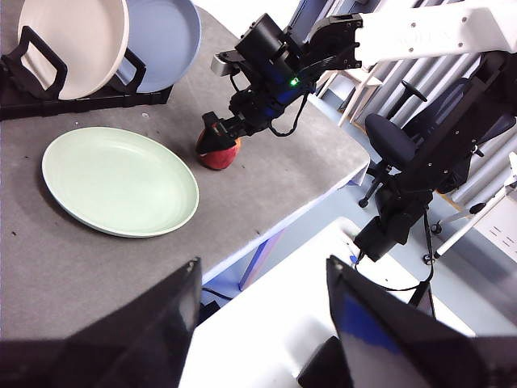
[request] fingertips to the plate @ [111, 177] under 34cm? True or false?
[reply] False
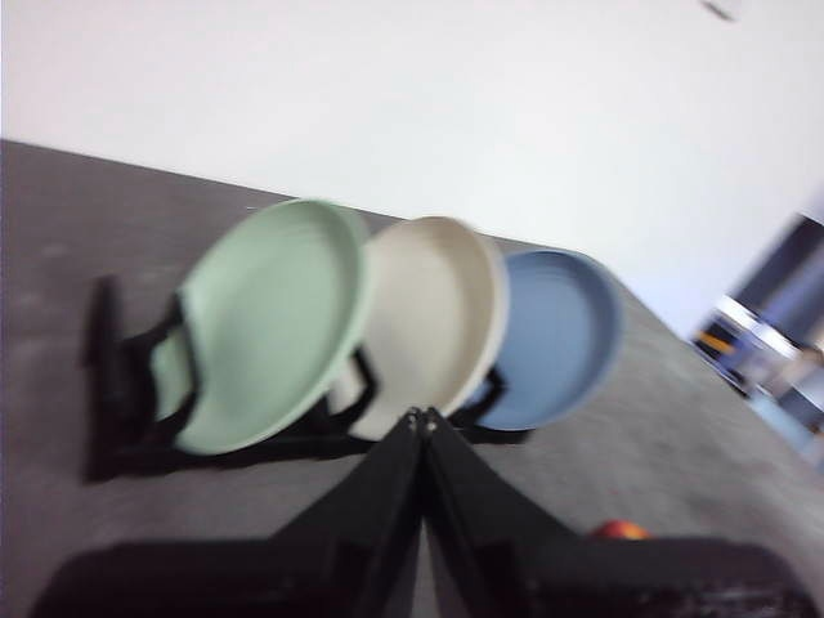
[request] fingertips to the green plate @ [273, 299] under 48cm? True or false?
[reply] True
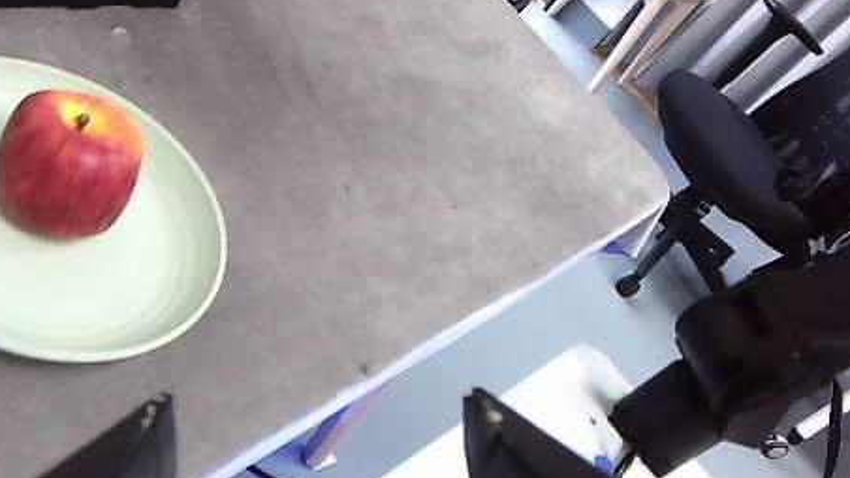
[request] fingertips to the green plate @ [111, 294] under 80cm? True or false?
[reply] True
